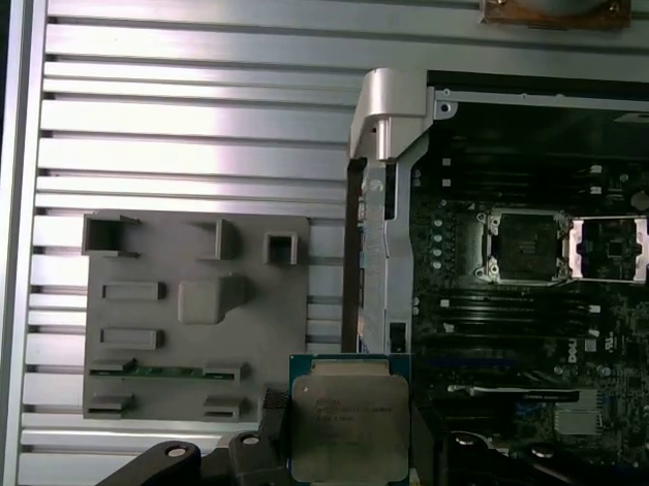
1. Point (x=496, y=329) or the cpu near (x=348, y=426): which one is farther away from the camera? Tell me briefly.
Point (x=496, y=329).
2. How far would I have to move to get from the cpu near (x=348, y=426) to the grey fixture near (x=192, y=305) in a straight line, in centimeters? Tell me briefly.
Straight line: 15.8 centimeters.
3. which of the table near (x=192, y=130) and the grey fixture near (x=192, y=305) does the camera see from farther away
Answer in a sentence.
That's the table.
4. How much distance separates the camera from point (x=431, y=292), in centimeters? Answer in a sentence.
I'd say 40.0 centimeters.
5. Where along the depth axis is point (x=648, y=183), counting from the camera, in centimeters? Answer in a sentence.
It's about 41.0 centimeters away.
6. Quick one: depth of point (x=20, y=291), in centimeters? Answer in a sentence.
Its depth is about 41.1 centimeters.
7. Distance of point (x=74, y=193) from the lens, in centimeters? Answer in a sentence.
It's 41.8 centimeters away.
